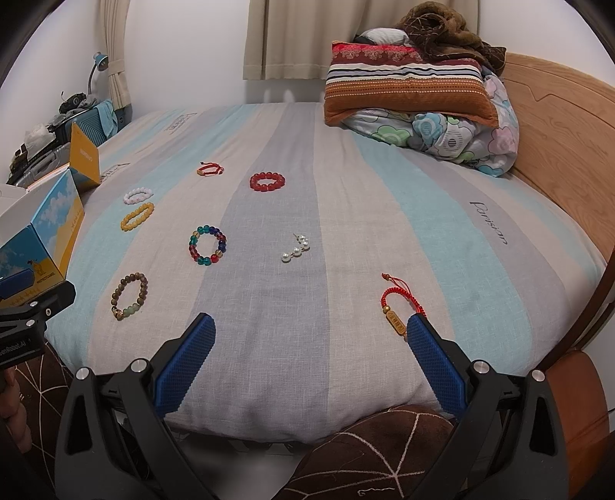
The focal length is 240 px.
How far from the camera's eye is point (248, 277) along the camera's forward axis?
265mm

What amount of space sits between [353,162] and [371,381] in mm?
519

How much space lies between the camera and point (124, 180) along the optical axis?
46.6 cm

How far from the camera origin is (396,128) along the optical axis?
744 mm

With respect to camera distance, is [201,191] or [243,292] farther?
[201,191]

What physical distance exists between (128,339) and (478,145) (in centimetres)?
97.9

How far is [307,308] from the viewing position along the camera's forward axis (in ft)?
0.79

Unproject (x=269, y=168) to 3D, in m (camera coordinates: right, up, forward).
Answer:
(-0.101, 0.185, 0.503)

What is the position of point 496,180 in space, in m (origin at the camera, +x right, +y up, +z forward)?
(0.632, 0.246, 0.618)

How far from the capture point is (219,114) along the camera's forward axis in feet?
3.11

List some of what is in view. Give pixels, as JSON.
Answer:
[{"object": "open blue-and-yellow cardboard box", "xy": [42, 239]}, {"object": "brown wooden bead bracelet", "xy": [130, 295]}, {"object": "brown patterned cushion", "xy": [369, 454]}, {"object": "wooden headboard", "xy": [557, 127]}, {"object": "multicolour glass bracelet", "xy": [208, 244]}]

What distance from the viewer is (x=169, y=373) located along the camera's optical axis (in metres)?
0.06

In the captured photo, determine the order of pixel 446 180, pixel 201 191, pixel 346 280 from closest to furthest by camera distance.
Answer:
pixel 346 280, pixel 201 191, pixel 446 180

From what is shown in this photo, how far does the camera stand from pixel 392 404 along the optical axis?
0.616 ft

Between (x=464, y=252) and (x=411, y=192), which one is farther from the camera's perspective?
(x=411, y=192)

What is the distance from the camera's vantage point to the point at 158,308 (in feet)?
0.71

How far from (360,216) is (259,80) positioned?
1.16 metres

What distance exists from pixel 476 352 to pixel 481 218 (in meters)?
0.31
